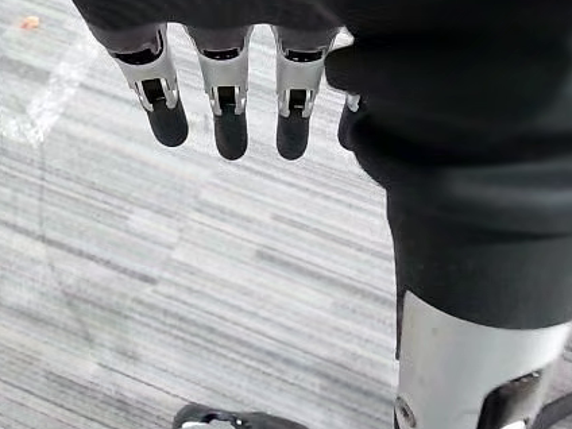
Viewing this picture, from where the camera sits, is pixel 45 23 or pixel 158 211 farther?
pixel 45 23

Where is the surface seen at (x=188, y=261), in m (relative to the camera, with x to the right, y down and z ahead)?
(-0.147, 0.070, 0.603)

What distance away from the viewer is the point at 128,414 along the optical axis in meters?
0.504

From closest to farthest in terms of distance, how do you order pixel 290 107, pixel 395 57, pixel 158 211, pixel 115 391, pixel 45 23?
pixel 395 57, pixel 290 107, pixel 115 391, pixel 158 211, pixel 45 23

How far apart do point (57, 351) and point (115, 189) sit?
10.11 inches

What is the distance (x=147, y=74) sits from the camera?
0.498 feet

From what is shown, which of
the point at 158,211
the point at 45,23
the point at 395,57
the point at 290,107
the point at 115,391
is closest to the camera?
the point at 395,57

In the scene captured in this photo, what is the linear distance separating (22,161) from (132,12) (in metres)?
0.681

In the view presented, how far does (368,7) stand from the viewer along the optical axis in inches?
2.65

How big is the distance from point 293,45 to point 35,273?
23.05 inches

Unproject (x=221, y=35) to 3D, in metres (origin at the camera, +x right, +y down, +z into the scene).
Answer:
(-0.022, -0.060, 0.143)

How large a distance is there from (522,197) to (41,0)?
3.265 feet

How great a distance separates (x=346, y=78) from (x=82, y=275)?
601mm

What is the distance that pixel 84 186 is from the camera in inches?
25.46

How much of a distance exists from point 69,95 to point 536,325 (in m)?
0.806

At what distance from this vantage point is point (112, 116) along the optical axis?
71.0 cm

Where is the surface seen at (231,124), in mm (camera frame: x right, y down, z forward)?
(-27, -44, 205)

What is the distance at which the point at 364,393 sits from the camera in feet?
1.757

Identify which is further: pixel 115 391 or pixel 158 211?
pixel 158 211

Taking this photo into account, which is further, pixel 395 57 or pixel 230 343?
pixel 230 343

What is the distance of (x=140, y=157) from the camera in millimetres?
677

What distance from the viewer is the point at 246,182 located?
66.9cm

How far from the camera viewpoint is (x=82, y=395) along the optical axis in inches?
20.11
